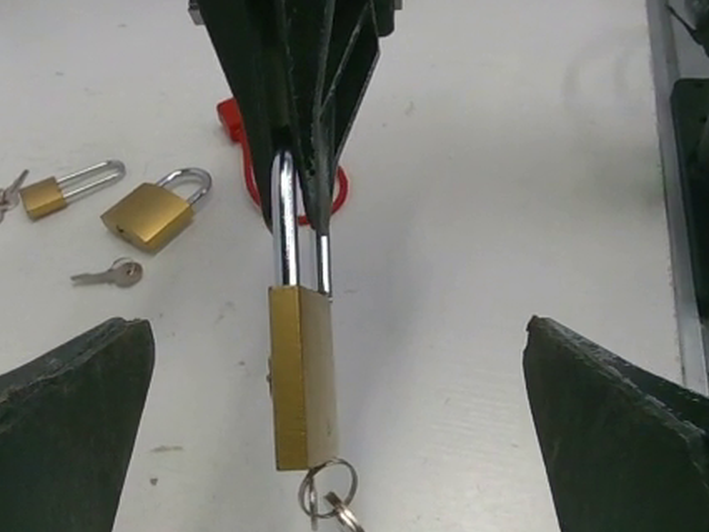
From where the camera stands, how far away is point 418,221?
398mm

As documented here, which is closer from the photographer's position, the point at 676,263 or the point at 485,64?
the point at 676,263

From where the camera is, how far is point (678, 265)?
13.99 inches

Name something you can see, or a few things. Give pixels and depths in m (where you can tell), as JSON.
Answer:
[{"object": "small metal key ring", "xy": [337, 504]}, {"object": "steel shackle", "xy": [303, 401], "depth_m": 0.174}]

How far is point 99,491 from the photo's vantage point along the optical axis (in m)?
0.12

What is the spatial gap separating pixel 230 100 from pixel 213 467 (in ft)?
0.92

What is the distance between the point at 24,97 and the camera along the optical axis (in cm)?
56.1

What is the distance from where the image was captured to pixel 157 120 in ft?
1.67

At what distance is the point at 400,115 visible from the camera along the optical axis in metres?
0.47

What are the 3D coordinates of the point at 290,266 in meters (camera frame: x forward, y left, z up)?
(0.192, 0.019, 0.000)

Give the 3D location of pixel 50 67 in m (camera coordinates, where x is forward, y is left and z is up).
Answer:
(0.590, 0.282, 0.185)

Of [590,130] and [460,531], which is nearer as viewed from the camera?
[460,531]

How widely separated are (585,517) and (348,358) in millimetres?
228

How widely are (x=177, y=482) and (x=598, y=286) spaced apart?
0.771ft

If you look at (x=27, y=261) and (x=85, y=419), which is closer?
(x=85, y=419)

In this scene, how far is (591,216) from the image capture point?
385 mm

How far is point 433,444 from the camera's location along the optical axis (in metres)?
0.30

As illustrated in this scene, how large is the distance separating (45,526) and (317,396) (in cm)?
9.5
